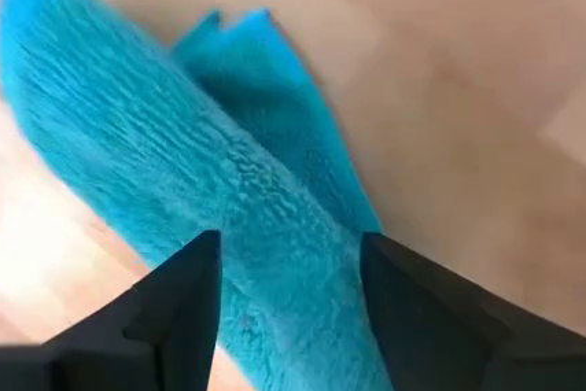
Prompt: How far are the pincers' tips from the teal towel located at 172,172?
Response: 48 mm

